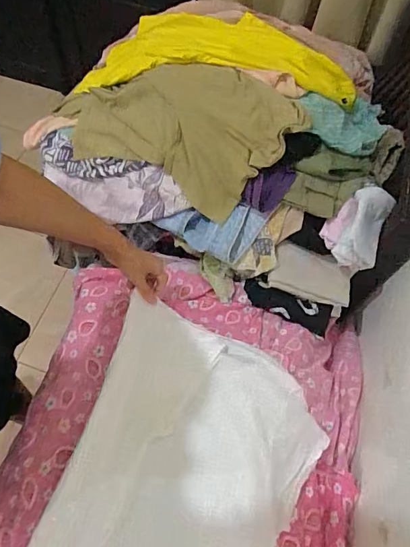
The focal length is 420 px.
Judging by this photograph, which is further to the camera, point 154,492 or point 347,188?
point 347,188

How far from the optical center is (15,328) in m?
0.770

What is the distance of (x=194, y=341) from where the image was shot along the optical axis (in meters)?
0.635

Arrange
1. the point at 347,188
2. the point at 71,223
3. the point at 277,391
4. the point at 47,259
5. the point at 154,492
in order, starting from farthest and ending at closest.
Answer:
the point at 47,259 → the point at 347,188 → the point at 277,391 → the point at 154,492 → the point at 71,223

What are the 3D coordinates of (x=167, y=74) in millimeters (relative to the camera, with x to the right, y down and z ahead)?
(-68, -367, 726)

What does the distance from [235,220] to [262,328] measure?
0.609ft

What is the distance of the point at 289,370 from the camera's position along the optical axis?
67.7cm

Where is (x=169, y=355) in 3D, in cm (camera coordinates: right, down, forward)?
(-5.2, 11.1, 62.6)

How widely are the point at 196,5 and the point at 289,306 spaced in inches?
25.84

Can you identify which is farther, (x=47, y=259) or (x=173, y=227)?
(x=47, y=259)

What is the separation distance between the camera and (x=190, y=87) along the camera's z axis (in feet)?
2.338

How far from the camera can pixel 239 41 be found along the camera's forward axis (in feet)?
2.315

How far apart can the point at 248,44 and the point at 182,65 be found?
11.9cm

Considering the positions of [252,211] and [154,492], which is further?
[252,211]

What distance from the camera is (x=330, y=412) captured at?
2.376 ft

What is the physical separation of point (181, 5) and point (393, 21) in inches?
21.71

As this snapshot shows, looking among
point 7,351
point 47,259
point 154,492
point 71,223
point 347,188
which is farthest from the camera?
point 47,259

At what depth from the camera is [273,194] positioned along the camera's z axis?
0.678 meters

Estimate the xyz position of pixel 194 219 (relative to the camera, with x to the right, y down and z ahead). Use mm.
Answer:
(-17, -102, 731)

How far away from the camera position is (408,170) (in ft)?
2.324

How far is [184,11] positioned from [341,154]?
0.478 metres

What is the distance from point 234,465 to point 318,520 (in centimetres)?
18.6

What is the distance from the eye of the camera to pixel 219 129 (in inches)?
27.04
